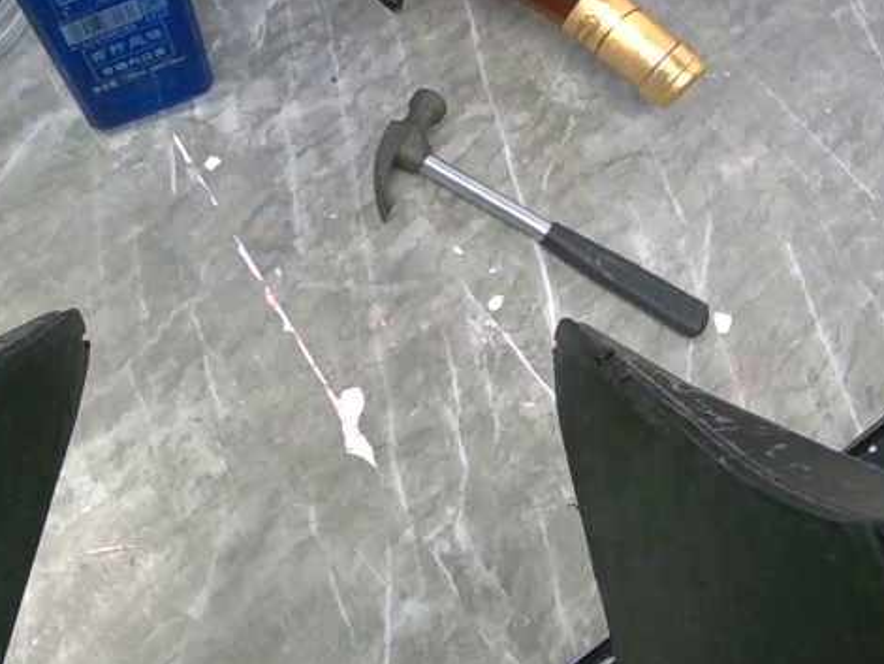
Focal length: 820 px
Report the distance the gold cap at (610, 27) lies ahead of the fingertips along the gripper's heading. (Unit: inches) 9.0 inches
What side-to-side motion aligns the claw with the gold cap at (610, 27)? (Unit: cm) 12.1 centimeters to the right
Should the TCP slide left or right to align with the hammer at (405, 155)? right
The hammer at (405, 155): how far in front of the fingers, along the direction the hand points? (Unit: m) 0.184 meters
